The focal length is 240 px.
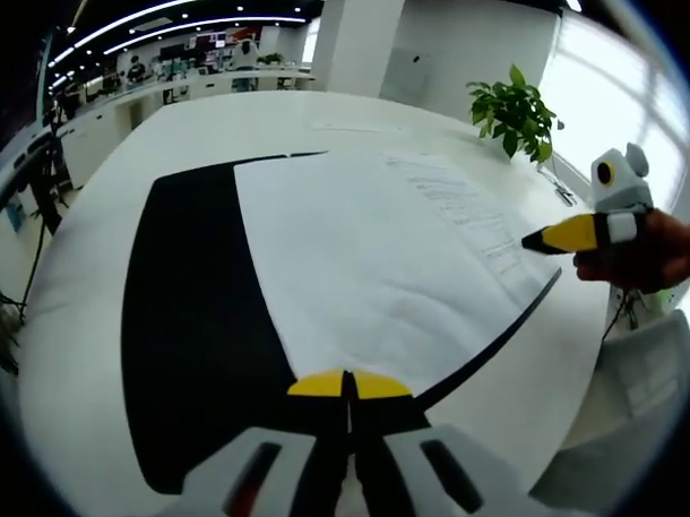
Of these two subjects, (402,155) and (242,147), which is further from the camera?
(402,155)

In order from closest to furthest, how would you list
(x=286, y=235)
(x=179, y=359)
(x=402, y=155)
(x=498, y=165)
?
(x=179, y=359) → (x=286, y=235) → (x=402, y=155) → (x=498, y=165)

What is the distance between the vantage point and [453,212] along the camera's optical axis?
257 mm

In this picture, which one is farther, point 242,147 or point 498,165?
point 498,165

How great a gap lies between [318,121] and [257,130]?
14.7 centimetres

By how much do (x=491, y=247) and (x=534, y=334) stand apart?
10.4cm

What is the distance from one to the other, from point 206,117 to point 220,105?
0.481ft

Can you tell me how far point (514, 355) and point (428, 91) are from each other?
3.313 m

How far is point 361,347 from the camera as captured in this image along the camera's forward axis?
13.3 centimetres

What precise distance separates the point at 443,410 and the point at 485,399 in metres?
0.036

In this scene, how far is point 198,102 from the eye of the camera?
580 millimetres

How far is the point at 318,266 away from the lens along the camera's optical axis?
17.1cm

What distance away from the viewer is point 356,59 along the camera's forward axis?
2036mm

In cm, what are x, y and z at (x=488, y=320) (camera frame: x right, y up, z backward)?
(11.1, -4.8, -15.7)

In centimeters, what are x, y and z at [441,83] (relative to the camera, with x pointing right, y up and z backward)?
(118.7, 217.0, -217.4)

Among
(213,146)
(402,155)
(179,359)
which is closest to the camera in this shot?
(179,359)

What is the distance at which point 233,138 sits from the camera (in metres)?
0.332

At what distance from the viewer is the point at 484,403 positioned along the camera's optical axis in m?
0.118

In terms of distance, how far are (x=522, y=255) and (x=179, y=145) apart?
0.537m

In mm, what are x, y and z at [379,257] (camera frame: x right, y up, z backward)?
(27, 1, -186)

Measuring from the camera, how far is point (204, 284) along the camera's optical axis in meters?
0.145

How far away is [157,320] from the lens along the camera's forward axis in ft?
0.385
